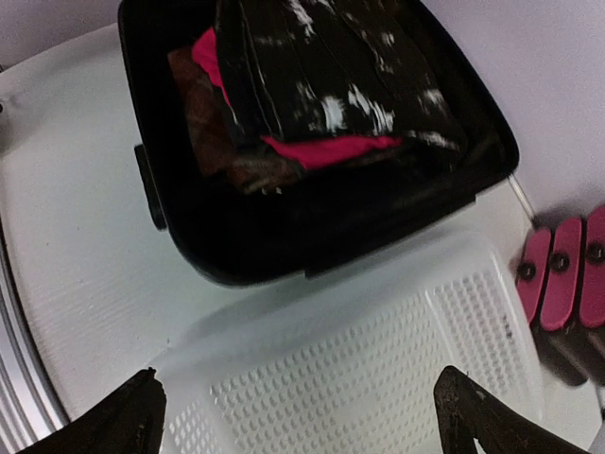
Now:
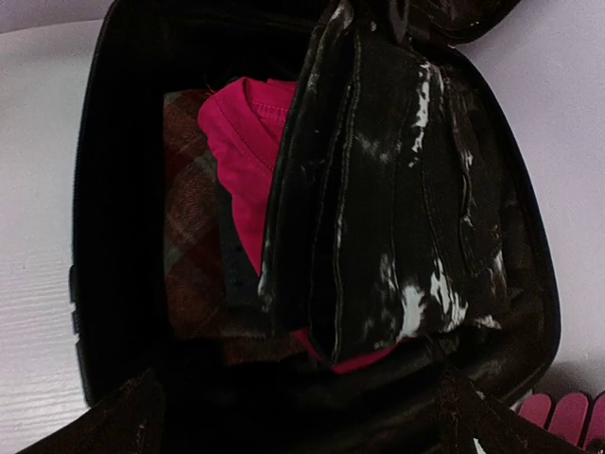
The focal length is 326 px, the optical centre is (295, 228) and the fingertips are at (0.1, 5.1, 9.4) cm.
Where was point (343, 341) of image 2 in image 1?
[282, 122]
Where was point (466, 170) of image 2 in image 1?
[377, 42]
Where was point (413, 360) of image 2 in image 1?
[387, 185]
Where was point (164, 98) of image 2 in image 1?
[168, 55]
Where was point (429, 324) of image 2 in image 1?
[355, 120]
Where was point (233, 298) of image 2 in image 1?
[236, 142]
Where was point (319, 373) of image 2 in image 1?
[312, 196]
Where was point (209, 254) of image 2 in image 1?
[217, 126]
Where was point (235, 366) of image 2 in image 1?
[252, 193]
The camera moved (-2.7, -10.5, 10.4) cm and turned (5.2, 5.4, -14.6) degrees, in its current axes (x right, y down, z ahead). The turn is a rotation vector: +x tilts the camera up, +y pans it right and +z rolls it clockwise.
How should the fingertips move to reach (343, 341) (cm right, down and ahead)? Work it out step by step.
In image 1: (282, 122)
Lens distortion: small
With the camera's turn undone = (282, 122) rotated by (-5.2, -5.4, 14.6) degrees = (275, 149)
Shift in y = 149 - 341 = -192 px
Pixels from centre = 149 - 228 = -79 px
Depth = (focal length * move down - pixels from centre * move ahead) / shift = (326 * (-10.5) - (-79) * 10.4) / (-192) = (-3423 - (-821.6)) / (-192) = -2601.4 / (-192) = 13.5 cm
Right of the camera ≈ 2.1 cm
Down from the camera ≈ 5.0 cm
Offset = (right, down, depth) - fingertips = (2.1, 5.0, 13.5) - (0.1, 5.1, 9.4) = (2.0, -0.1, 4.1) cm
Between the fingers? no
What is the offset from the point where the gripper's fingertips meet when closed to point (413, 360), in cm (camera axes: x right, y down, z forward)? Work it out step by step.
In image 1: (387, 185)
Lens distortion: too large to triangulate
Depth ≈ 23.5 cm
Right of the camera ≈ 9.5 cm
Down from the camera ≈ 10.7 cm
Offset = (right, down, depth) - fingertips = (9.5, 10.7, 23.5) - (0.1, 5.1, 9.4) = (9.4, 5.6, 14.1) cm
Between the fingers? no
